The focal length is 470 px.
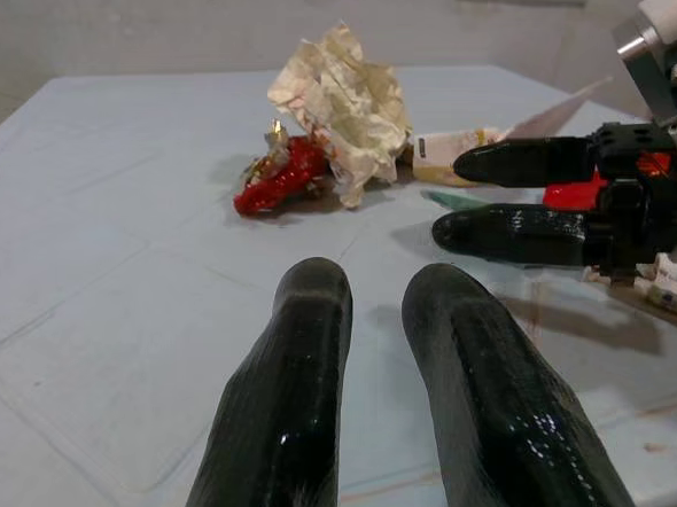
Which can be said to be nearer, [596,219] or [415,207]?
[596,219]

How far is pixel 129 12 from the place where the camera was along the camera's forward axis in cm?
72.5

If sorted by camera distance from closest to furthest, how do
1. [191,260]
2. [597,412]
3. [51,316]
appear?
[597,412] → [51,316] → [191,260]

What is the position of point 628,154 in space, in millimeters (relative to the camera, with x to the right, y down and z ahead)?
(120, -41, 188)

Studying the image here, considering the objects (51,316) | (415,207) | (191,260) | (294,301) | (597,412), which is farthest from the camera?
(415,207)

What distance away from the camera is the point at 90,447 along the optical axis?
16.8 cm

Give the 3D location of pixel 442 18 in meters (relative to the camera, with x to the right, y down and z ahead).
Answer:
(0.192, -0.435, 0.844)

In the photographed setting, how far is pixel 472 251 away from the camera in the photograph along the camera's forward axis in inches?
8.23

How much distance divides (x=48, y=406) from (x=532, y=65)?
38.67 inches

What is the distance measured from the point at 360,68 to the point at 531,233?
0.225 meters

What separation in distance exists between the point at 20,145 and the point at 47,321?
31.0cm

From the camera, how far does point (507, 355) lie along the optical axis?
0.214 ft

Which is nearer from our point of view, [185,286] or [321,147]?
[185,286]

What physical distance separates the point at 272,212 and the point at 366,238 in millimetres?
72

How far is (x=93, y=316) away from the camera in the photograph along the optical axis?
23.1 cm

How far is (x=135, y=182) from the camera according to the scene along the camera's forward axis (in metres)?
0.372

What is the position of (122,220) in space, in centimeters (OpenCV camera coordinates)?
(-14.7, -2.2, 31.6)

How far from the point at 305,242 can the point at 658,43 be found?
0.203 metres

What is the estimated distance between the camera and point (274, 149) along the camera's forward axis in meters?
0.308

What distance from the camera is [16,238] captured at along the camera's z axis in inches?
11.56

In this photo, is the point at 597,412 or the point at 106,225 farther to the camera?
the point at 106,225

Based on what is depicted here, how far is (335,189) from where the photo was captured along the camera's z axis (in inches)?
13.47

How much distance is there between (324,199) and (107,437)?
0.220 meters
